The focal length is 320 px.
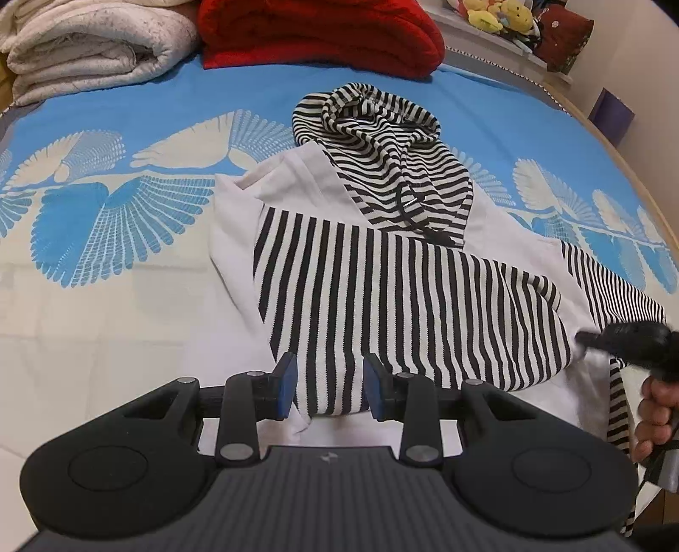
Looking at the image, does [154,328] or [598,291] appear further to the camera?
[598,291]

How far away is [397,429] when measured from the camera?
22.8 cm

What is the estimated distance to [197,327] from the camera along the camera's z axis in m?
0.257

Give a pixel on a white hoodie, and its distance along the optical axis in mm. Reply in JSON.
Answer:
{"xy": [238, 237], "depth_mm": 290}

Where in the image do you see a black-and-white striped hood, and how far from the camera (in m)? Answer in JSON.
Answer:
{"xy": [382, 161], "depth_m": 0.393}

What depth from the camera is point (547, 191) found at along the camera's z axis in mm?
484

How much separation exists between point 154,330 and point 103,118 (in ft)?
1.489

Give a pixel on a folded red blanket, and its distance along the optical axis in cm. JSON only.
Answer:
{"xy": [318, 33], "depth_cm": 51.9}

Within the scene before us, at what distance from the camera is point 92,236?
0.281 metres

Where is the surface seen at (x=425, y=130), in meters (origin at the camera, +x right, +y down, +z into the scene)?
(0.157, -0.255, 0.469)

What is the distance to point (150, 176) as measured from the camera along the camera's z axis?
1.099ft

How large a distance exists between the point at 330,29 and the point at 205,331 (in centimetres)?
64.0

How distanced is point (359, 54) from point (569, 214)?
1.846 feet

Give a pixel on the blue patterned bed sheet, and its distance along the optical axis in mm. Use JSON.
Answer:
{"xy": [127, 127], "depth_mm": 391}

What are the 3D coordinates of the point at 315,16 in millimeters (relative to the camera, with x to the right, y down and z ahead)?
(-32, -541, 471)

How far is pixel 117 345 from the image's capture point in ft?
0.763

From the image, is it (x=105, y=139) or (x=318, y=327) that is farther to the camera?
(x=105, y=139)

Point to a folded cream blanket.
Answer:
(93, 46)

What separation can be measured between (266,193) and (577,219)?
56.2 centimetres

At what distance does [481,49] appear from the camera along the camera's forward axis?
0.936 meters

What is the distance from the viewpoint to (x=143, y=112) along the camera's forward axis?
0.418 metres
